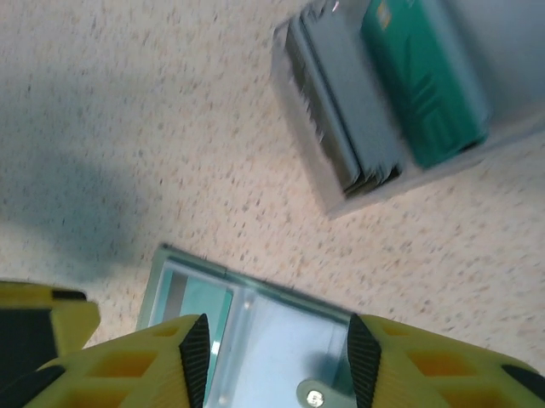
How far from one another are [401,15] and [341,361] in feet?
0.62

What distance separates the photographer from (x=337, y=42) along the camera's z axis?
0.510 ft

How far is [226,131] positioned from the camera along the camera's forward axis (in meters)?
0.24

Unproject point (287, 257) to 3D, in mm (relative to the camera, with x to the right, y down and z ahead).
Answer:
(9, 33, 222)

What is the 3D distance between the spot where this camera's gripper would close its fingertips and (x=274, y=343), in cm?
13.3

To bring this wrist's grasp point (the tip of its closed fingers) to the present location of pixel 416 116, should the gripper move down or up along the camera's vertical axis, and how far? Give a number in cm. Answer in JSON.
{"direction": "up", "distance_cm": 8.0}

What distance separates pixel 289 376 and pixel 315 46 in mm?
192

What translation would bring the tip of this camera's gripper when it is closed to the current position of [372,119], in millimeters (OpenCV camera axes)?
(43, -74, 57)

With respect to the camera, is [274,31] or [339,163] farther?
[274,31]

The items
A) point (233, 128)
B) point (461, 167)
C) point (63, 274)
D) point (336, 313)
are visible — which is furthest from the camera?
point (63, 274)

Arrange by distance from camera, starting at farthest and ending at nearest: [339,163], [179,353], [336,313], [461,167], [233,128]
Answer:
[233,128] → [336,313] → [461,167] → [339,163] → [179,353]

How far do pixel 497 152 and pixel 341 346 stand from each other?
14.4cm

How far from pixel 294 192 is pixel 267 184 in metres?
0.02

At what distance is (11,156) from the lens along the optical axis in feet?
0.99

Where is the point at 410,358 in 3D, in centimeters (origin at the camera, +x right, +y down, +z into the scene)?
(2.8, 3.1, 6.7)

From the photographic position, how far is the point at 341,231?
21.1 cm

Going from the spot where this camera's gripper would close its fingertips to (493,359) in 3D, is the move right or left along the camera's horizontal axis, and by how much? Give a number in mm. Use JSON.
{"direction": "right", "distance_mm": 41}

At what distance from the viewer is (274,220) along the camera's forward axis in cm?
22.5

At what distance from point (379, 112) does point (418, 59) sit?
0.099 feet

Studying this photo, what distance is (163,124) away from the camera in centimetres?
25.2

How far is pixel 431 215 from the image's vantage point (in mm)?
196

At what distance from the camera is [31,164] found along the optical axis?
0.29 meters

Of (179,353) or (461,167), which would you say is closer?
(179,353)

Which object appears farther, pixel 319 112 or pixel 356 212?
pixel 356 212

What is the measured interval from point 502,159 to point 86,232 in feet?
0.99

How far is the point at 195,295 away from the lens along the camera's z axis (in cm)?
23.1

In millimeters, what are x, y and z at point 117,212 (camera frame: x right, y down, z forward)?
(-125, 4, 265)
